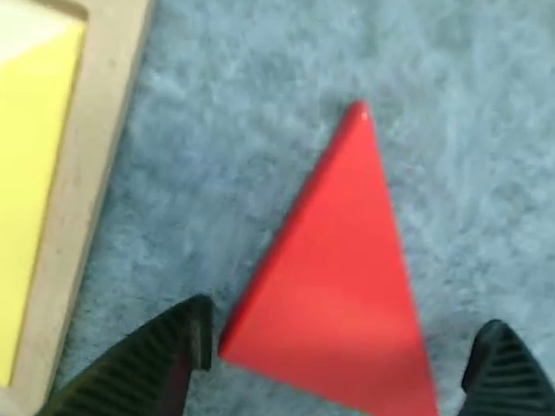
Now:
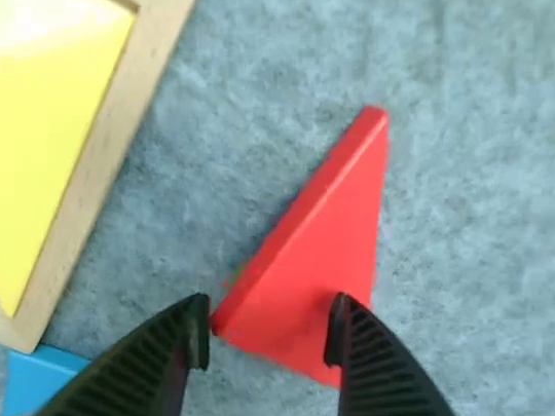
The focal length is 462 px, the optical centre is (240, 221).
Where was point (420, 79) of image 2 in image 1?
[444, 48]
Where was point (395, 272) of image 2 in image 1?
[447, 281]
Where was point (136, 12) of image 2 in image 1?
[86, 19]
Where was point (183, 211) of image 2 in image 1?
[182, 242]
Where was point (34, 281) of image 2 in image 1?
[24, 345]
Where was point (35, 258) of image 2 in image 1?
[21, 318]
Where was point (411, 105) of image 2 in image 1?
[437, 81]
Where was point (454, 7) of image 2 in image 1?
out of view
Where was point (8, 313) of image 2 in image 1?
[2, 382]
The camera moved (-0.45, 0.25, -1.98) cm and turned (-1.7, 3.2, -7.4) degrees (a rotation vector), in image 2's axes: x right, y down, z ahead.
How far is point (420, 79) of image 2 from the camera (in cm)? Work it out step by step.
Match in image 1: (444, 48)
Lens distortion: small
Without the rotation = (444, 48) rotated by (1.7, -3.2, 7.4) degrees = (437, 62)
Parallax in x = 437 - 420 = 17 px
Pixels from centre = 437 - 240 = 197 px
Depth = (focal length · move right - pixels from centre · move ahead) / parallax = (462 · (-0.45) - 197 · (-1.98)) / 17 = (-207.9 - (-390.06)) / 17 = 182.16 / 17 = 10.7 cm
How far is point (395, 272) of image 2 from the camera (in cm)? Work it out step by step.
Match in image 1: (447, 281)
Lens distortion: small
Without the rotation = (447, 281) rotated by (1.7, -3.2, 7.4) degrees = (408, 290)
Parallax in y = 290 - 272 = 18 px
Pixels from centre = 290 - 221 = 69 px
Depth = (focal length · move down - pixels from centre · move ahead) / parallax = (462 · 0.25 - 69 · (-1.98)) / 18 = (115.5 - (-136.62)) / 18 = 252.12 / 18 = 14.0 cm
